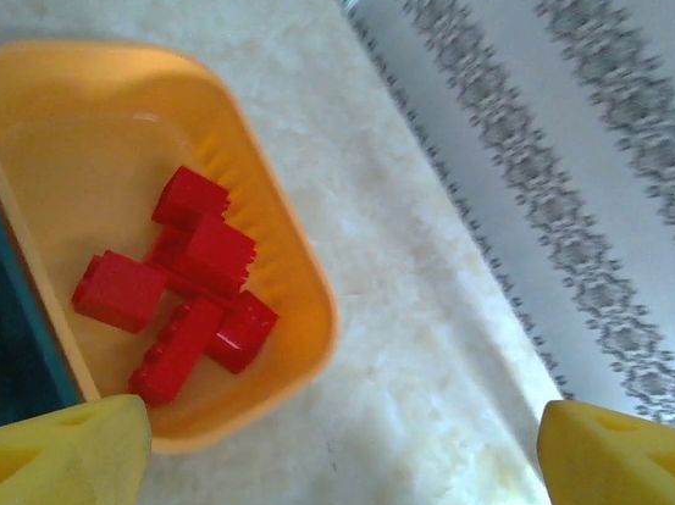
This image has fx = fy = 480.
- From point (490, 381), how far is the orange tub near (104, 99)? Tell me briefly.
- It comes to 17.1 inches.
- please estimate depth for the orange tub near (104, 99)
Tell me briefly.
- Depth: 13.0 inches.
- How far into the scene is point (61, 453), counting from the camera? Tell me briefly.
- That's 2.7 inches.
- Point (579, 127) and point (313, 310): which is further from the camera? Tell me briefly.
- Point (579, 127), I'd say.
